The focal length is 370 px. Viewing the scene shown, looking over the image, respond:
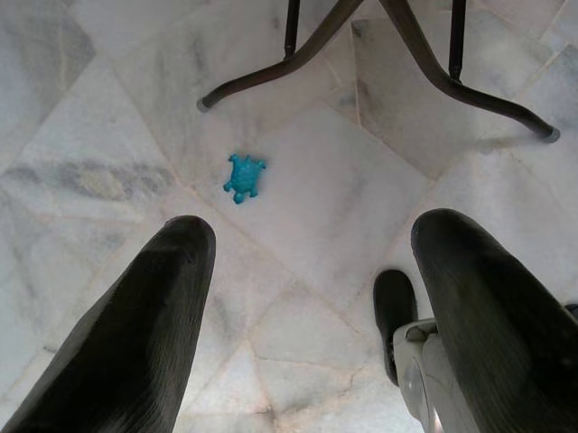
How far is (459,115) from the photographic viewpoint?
0.67m

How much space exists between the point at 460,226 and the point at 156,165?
715 millimetres

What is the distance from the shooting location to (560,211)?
625 millimetres

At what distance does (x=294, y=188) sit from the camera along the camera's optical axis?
684 millimetres

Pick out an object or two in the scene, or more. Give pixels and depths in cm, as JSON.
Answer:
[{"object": "small blue toy", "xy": [245, 177], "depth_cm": 68.5}]

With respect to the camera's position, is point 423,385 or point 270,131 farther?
point 270,131

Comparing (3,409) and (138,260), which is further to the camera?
(3,409)

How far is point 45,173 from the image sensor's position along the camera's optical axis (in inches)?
30.04

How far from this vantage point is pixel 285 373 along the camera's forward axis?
65.5 centimetres

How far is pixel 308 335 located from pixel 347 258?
0.505 feet

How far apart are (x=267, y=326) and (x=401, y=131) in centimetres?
43.3

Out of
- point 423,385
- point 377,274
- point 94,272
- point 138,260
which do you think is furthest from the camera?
point 94,272

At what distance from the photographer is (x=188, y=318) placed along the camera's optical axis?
0.246ft

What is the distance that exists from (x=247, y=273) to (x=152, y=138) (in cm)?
33.4

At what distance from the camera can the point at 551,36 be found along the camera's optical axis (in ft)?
2.19

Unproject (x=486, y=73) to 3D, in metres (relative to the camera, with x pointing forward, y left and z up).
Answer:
(0.671, -0.355, 0.262)

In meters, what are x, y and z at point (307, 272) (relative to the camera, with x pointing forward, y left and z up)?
(0.666, -0.025, -0.104)

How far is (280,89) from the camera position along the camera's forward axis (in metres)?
0.71
